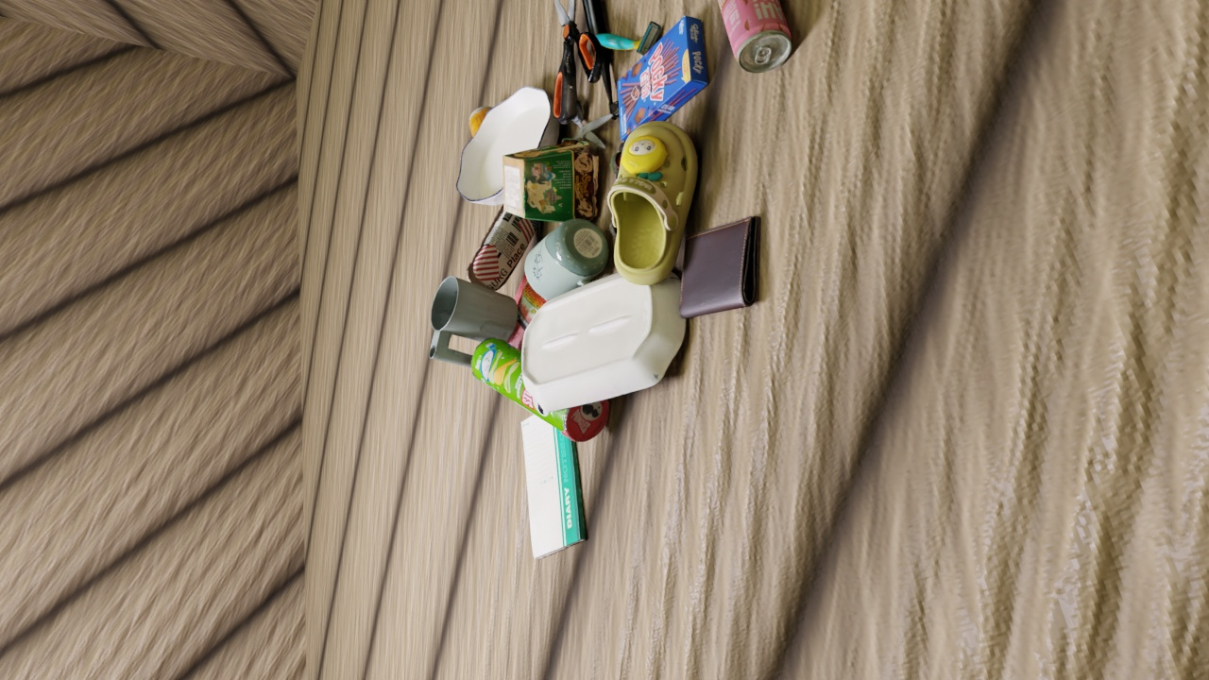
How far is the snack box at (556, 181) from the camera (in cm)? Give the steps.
Edges: (503, 181), (598, 181)
True size ≈ 13.1 cm
Size in the image = 598 − 503 = 95 px
Focal length ≈ 870 px
Distance from the camera = focal length × true size / size in the image = 870 × 13.1 / 95 = 120.0 cm
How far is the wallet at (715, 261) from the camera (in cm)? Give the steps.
Edges: (757, 216), (682, 317)
True size ≈ 13.4 cm
Size in the image = √((757 − 682)² + (317 − 216)²) = 126 px
Distance from the camera = focal length × true size / size in the image = 870 × 13.4 / 126 = 92.5 cm
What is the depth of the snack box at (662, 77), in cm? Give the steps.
Edges: (619, 126), (705, 42)
True size ≈ 14.4 cm
Size in the image = √((705 − 619)² + (126 − 42)²) = 120 px
Distance from the camera = focal length × true size / size in the image = 870 × 14.4 / 120 = 104.4 cm
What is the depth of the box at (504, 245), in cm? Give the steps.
Edges: (521, 217), (482, 285)
True size ≈ 11.9 cm
Size in the image = √((521 − 482)² + (285 − 217)²) = 78 px
Distance from the camera = focal length × true size / size in the image = 870 × 11.9 / 78 = 132.7 cm
